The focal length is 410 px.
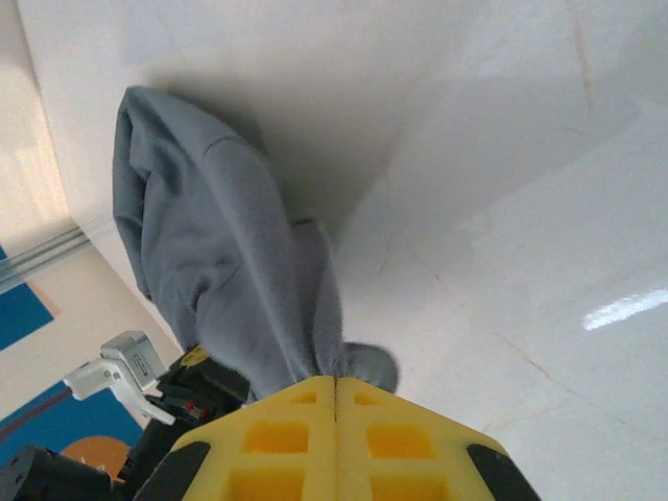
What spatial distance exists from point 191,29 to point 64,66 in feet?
0.896

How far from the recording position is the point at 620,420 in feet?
0.694

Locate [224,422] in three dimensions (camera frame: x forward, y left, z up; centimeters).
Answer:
(7.0, 1.8, -3.0)

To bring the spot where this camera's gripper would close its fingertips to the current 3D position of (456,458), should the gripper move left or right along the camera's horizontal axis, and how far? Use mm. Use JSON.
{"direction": "right", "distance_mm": 17}

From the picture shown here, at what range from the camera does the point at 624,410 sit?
207 millimetres

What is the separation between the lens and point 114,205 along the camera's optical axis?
0.406 metres

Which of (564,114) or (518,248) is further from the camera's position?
(518,248)

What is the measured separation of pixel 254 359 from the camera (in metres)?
0.241

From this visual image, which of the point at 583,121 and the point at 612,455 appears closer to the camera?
the point at 583,121

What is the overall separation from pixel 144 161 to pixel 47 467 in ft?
0.758

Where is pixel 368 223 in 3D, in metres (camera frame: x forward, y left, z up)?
(0.261, -0.023, 0.017)

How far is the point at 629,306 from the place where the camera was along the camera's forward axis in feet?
0.585

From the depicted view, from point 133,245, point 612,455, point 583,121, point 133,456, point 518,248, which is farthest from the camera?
point 133,245

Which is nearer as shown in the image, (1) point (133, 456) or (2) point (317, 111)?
(2) point (317, 111)

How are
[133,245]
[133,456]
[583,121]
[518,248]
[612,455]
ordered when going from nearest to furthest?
[583,121] → [518,248] → [612,455] → [133,456] → [133,245]

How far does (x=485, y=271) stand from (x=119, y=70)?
1.191ft

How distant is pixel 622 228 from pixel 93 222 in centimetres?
77.8

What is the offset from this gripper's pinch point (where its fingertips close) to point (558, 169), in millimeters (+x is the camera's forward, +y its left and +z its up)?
(75, -93, 67)

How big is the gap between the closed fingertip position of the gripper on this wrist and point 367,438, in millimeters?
26

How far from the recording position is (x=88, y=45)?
38.8cm

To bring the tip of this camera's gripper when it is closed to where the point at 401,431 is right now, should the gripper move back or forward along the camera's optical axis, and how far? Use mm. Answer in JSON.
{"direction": "back", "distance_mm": 22}

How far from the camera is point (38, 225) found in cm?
76.7

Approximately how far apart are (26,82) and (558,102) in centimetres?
63.6

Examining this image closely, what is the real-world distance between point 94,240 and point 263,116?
664 millimetres

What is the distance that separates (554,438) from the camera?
25.0 centimetres

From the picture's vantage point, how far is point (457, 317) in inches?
9.90

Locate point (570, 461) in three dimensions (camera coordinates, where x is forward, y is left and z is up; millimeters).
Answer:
(251, -147, -131)
